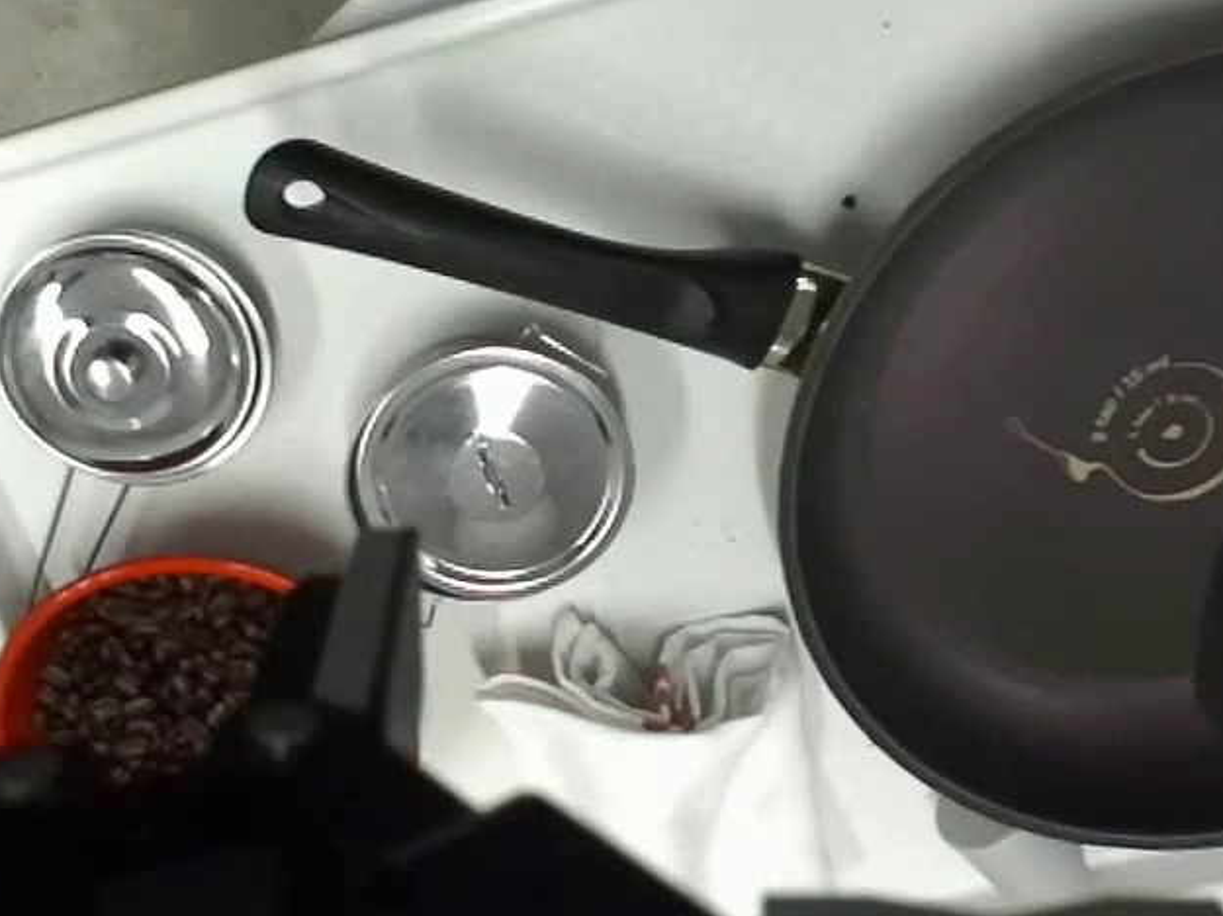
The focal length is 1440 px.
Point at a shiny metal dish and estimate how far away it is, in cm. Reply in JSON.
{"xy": [128, 325], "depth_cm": 49.8}
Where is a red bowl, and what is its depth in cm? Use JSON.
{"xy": [40, 625], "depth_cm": 52.5}
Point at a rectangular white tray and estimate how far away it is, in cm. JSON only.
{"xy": [762, 71], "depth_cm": 49.7}
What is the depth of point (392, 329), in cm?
53.1
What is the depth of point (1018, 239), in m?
0.51
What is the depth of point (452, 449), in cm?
51.3
